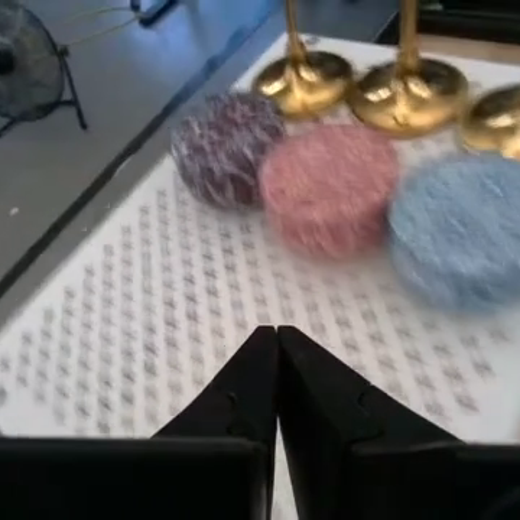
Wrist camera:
### To bring the pink disc at pixel (330, 171) into the middle of the view after focusing on the blue disc at pixel (480, 207), should I tell the operator to pan left or right? Answer in JSON.
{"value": "left"}

### If the blue disc at pixel (480, 207) were shoved sideways into the pink disc at pixel (330, 171), which side of the blue disc at pixel (480, 207) would take the hit, left or right, as the camera sees it? Answer in JSON.
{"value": "left"}

